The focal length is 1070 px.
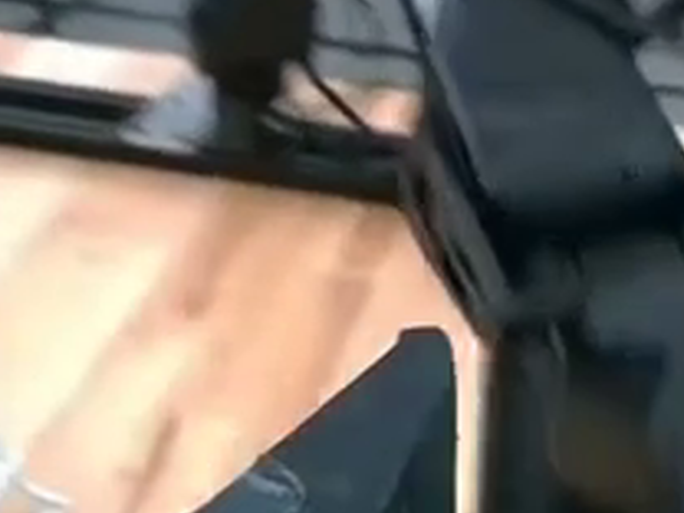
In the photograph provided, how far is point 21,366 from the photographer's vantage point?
0.623 meters

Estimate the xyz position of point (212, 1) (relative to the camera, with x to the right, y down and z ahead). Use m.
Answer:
(-0.080, -0.162, 0.685)

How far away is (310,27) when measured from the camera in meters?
0.698

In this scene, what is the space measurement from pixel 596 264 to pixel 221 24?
47.1 centimetres

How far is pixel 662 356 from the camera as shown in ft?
0.772

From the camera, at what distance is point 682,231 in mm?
288

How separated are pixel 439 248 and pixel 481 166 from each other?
36 mm

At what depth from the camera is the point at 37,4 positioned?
308.3 cm

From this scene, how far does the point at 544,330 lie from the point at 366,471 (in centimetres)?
19.4

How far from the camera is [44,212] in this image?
757mm

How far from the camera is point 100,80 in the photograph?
0.899 metres

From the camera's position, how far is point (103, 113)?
0.852m

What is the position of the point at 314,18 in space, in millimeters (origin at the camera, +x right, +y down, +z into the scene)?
(-16, -153, 685)

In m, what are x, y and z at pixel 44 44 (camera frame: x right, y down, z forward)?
(-0.254, -0.186, 0.959)

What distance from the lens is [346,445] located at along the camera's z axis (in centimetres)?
7.8
